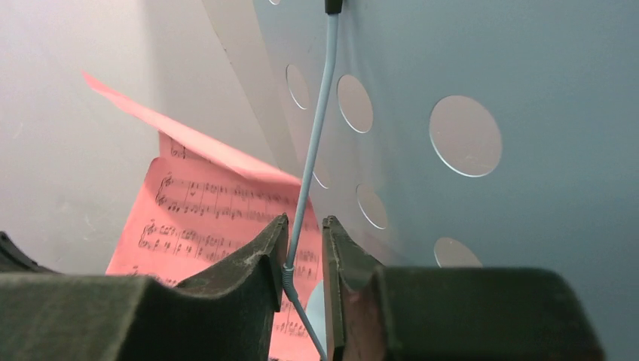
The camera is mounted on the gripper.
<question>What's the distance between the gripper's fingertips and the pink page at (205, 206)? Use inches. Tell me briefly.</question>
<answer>It measures 8.0 inches.</answer>
